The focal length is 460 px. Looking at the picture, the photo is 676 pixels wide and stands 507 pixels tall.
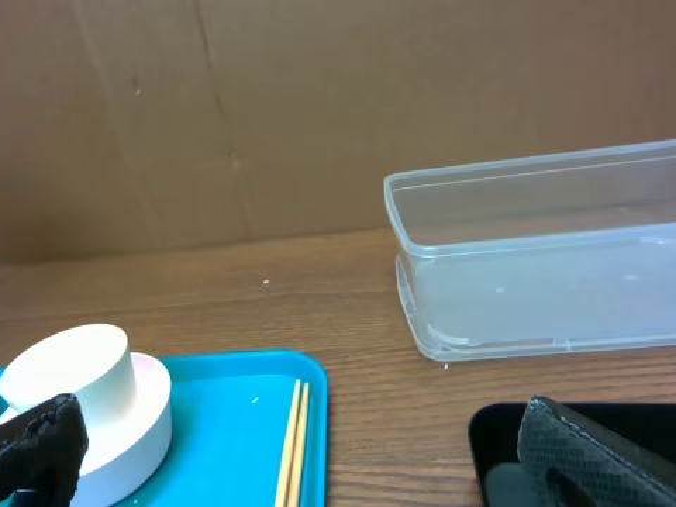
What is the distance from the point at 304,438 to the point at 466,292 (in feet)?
0.52

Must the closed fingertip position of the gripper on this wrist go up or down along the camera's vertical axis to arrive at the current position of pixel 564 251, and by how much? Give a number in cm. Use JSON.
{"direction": "up", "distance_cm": 3.6}

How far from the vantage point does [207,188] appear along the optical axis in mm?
612

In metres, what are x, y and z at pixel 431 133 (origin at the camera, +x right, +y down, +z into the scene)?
(0.114, -0.149, 0.575)

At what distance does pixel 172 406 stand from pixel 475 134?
0.46 meters

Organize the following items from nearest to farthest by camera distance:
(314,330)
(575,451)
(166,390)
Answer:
(575,451), (166,390), (314,330)

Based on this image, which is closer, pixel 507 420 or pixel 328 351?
pixel 507 420

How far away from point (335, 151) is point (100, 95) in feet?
1.01

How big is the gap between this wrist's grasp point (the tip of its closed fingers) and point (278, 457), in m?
0.24

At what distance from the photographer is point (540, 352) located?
14.69 inches

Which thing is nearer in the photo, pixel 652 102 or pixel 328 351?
pixel 328 351

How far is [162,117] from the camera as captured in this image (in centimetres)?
56.6

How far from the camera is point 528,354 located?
37.4 centimetres

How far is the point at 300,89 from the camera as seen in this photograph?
550mm

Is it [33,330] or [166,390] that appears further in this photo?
[33,330]

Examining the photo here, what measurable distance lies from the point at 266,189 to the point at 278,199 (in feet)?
0.07

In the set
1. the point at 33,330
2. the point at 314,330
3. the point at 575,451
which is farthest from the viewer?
the point at 33,330

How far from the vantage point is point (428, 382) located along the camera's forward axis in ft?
1.18

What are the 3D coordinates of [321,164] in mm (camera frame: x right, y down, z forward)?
(-22, -116, 595)

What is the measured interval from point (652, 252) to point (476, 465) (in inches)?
7.65

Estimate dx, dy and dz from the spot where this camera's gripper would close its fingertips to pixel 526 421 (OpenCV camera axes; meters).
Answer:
(0.046, 0.000, 0.002)

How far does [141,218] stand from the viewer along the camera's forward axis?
635 mm

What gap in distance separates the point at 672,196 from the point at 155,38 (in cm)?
59.2

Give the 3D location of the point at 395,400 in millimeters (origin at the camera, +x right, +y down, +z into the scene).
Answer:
(42, 110, 346)

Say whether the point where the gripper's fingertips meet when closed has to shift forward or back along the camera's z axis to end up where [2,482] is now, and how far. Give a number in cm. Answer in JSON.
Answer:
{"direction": "back", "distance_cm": 2.9}

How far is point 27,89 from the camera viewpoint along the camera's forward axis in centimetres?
55.0

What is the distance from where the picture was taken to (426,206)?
48.9cm
